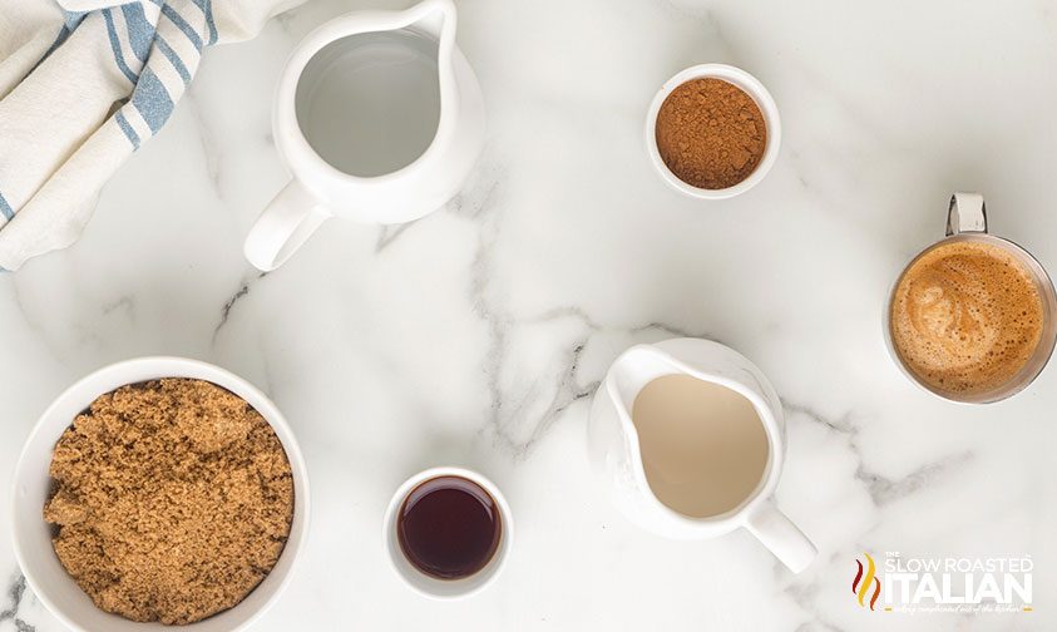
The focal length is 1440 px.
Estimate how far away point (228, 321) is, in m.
0.728
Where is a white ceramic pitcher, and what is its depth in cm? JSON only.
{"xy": [628, 457], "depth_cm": 64.2}
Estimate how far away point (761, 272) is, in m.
0.730
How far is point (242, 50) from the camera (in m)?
0.725
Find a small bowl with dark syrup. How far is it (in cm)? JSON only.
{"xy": [448, 532], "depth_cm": 71.6}
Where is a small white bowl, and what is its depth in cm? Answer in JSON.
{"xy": [760, 103], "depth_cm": 70.8}
